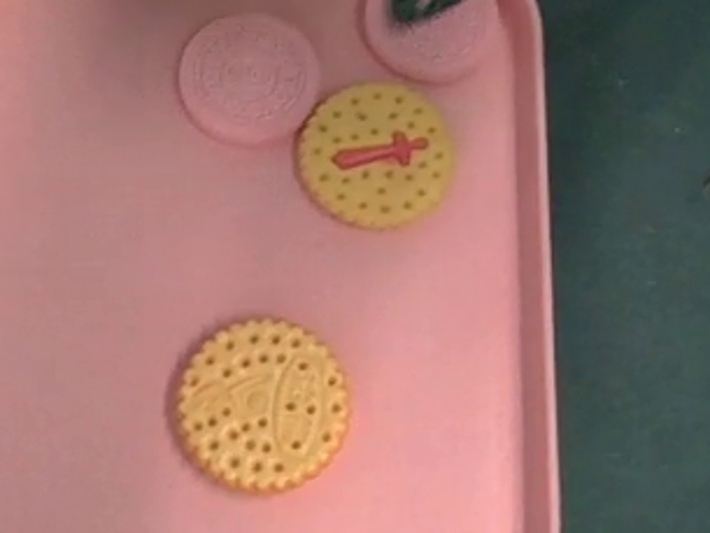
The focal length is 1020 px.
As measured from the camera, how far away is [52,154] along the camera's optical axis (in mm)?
310

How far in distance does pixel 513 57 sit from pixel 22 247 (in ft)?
0.545

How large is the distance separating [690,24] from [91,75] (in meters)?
0.202

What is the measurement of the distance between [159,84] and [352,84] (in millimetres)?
62

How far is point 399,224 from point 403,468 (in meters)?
0.071

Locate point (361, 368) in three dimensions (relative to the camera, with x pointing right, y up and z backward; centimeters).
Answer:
(0.2, -2.9, -29.8)

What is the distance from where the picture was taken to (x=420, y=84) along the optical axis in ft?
1.070

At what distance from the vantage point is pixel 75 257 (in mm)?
301

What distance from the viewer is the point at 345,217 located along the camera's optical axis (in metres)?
0.305

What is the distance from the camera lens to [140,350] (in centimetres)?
29.5

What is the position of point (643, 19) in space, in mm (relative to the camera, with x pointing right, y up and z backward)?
(99, 85, -341)

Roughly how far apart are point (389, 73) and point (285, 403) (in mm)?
114

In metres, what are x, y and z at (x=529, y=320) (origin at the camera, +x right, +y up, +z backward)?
(0.051, -0.015, -0.302)

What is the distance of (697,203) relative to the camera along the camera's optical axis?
1.061 feet

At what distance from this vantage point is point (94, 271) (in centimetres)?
30.1

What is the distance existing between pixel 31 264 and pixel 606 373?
0.569ft

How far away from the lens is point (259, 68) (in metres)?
0.318

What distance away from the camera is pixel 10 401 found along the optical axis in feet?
0.945
